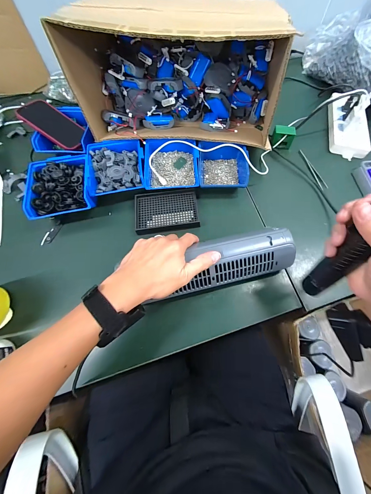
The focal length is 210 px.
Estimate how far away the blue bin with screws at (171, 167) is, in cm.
49.6
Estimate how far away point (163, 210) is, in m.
0.461
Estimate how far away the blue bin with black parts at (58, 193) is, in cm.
45.7
